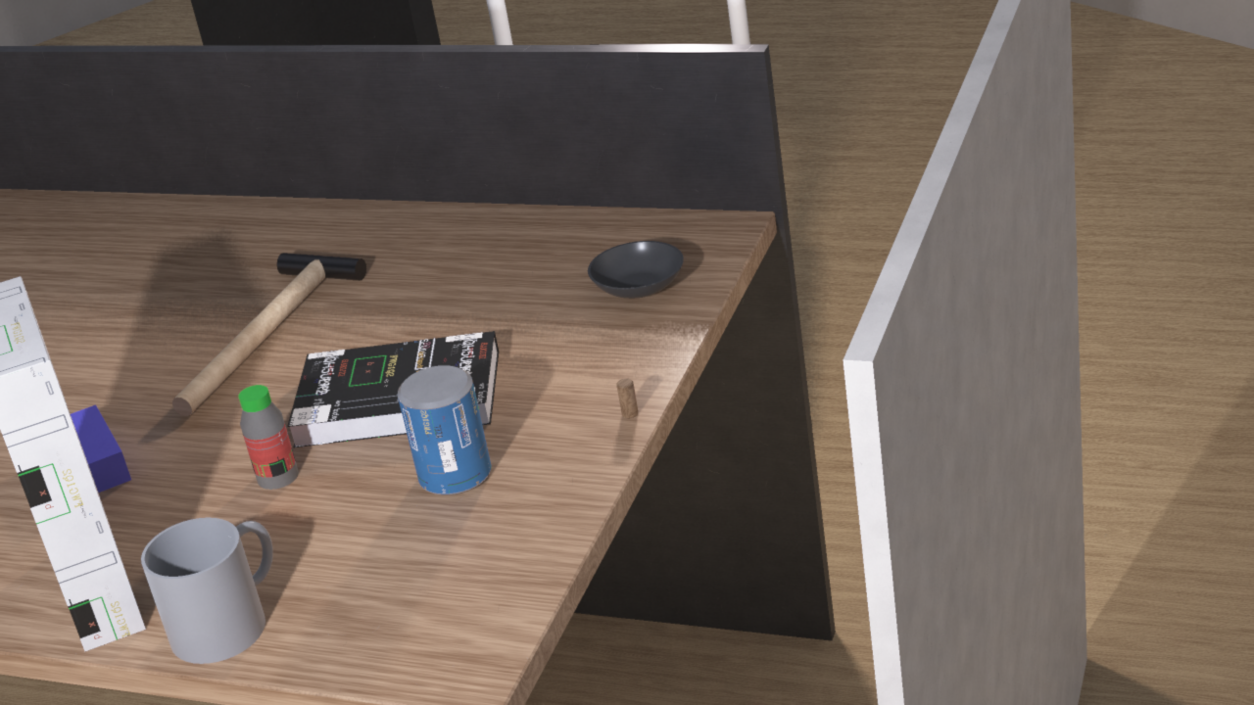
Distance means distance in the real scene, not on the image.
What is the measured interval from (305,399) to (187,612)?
1.269 ft

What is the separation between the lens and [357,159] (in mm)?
2461

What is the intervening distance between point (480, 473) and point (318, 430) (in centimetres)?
20.9

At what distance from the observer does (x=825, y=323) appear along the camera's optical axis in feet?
11.007

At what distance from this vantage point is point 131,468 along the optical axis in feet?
6.633

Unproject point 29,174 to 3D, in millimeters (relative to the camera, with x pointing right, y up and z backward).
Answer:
(-826, 246, -2659)

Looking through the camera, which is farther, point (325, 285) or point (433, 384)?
point (325, 285)

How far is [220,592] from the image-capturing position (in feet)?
5.564

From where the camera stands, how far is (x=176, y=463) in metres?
2.017

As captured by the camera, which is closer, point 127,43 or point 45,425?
point 45,425

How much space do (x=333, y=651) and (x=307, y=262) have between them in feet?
2.355

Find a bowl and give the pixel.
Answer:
(636, 268)

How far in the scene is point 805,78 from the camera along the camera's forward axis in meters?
4.242

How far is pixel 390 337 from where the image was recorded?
217.8cm

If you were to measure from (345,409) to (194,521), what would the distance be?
293 mm

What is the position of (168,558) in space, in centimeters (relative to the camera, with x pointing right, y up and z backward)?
(-41.7, -18.8, -175.1)

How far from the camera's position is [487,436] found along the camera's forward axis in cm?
197.6

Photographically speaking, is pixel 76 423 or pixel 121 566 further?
pixel 76 423

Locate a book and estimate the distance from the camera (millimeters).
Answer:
(372, 381), 2048 millimeters
